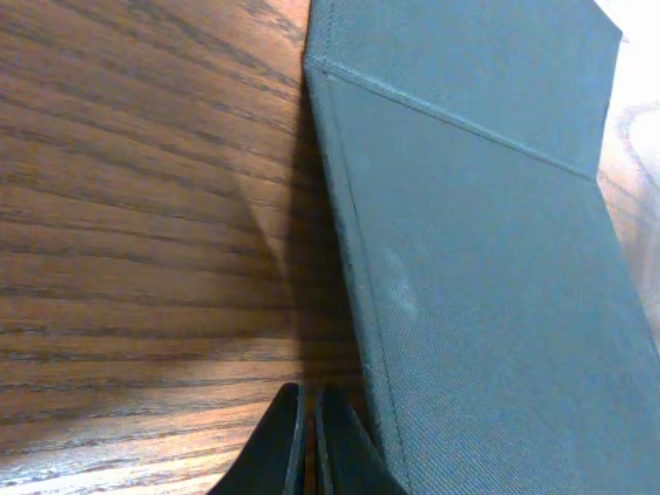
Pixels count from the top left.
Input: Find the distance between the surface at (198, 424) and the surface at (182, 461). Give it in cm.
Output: 0.9
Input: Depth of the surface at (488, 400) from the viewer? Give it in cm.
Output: 11.9
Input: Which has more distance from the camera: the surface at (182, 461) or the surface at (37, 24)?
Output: surface at (182, 461)
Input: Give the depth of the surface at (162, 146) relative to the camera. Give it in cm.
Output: 8.9
